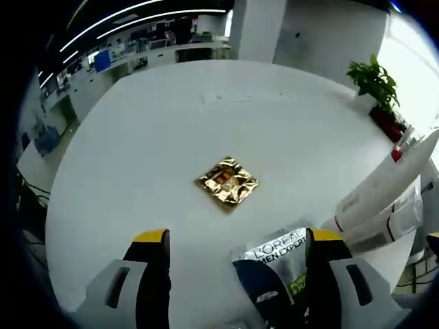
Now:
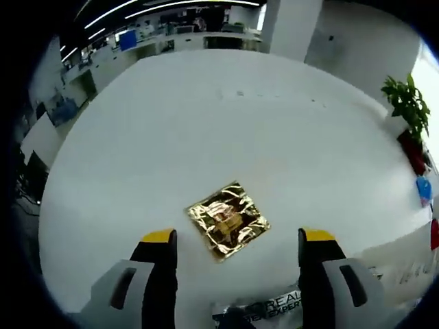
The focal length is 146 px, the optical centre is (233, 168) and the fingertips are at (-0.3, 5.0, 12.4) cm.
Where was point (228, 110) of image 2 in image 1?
[212, 111]
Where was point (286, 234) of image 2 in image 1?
[278, 189]
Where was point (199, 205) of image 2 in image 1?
[204, 176]
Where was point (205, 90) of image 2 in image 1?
[189, 98]
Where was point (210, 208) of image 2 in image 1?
[212, 176]
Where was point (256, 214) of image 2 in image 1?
[247, 176]
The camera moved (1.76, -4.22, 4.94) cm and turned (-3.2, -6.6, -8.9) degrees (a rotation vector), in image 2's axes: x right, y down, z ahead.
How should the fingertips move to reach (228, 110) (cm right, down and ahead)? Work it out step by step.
In image 1: (212, 111)
Lens distortion: too large to triangulate
Estimated depth ≈ 23.1 cm
Right of the camera ≈ -0.8 cm
Down from the camera ≈ -9.8 cm
Offset = (right, down, depth) − fingertips = (-0.8, -9.8, 23.1) − (-0.3, 5.0, 12.4) = (-0.5, -14.8, 10.7) cm
Between the fingers? no
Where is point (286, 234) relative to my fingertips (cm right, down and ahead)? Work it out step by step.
In image 1: (278, 189)
Lens distortion: too large to triangulate
Estimated depth ≈ 13.1 cm
Right of the camera ≈ 5.4 cm
Down from the camera ≈ 6.7 cm
Offset = (right, down, depth) − fingertips = (5.4, 6.7, 13.1) − (-0.3, 5.0, 12.4) = (5.7, 1.7, 0.7) cm
Between the fingers? no
